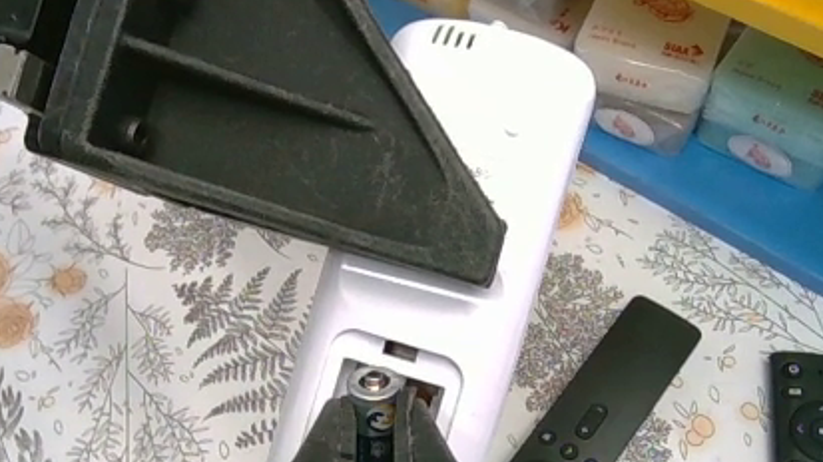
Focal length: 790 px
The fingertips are 22 centimeters off the work surface.
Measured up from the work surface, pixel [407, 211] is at 24 centimeters.
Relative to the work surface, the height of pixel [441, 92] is 25 centimeters.
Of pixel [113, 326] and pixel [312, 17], pixel [113, 326] is lower.
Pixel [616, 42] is 7 centimeters above the work surface.
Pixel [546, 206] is 23 centimeters above the work surface.
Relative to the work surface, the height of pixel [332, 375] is 22 centimeters.
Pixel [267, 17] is 26 centimeters above the work surface.
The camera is 36 centimeters above the work surface.
